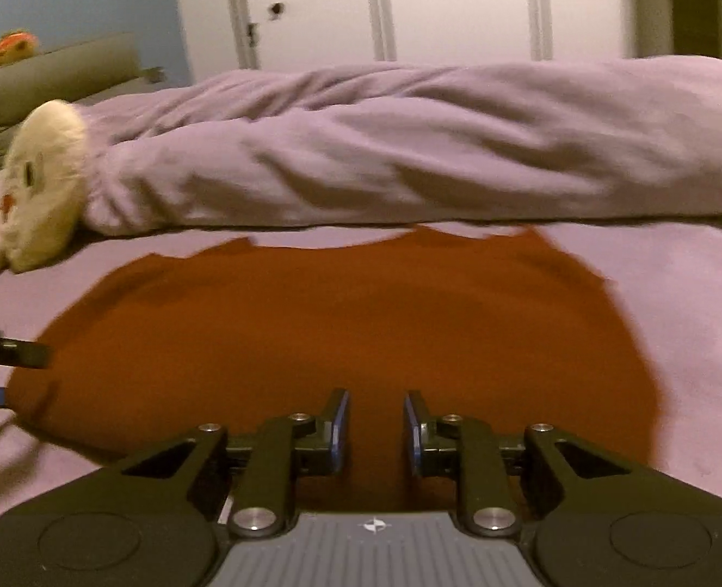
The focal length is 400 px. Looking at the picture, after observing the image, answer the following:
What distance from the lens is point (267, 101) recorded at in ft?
1.923

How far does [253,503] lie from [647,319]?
291 millimetres

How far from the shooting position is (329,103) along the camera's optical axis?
1.809 ft

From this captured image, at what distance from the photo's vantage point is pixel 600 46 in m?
1.495

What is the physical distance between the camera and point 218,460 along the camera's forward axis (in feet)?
0.263

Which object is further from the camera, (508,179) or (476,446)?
(508,179)

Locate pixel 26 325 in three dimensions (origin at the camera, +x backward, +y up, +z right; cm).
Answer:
(-37.6, -3.7, -41.6)

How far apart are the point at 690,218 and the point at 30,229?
0.911 metres

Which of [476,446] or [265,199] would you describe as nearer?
[476,446]

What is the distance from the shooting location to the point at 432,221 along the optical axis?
0.413m

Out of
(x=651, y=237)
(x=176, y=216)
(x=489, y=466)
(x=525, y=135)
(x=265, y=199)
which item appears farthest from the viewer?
(x=176, y=216)

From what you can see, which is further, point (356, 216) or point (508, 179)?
point (356, 216)

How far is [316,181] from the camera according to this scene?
42.8 cm

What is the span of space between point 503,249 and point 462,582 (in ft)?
0.951

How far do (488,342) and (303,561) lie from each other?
174 millimetres

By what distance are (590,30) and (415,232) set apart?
1.991 m

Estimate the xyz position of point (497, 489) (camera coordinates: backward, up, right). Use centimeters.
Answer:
(-6.4, -3.5, 2.4)

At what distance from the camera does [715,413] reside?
16.3 cm

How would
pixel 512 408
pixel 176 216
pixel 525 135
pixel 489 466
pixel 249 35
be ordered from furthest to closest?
pixel 249 35 > pixel 176 216 > pixel 525 135 > pixel 512 408 > pixel 489 466

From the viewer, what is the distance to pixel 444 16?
1.675m

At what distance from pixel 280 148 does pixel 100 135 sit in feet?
1.473

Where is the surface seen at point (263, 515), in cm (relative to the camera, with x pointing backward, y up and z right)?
(-5.7, -3.6, -1.6)

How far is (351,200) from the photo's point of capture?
42.3 cm
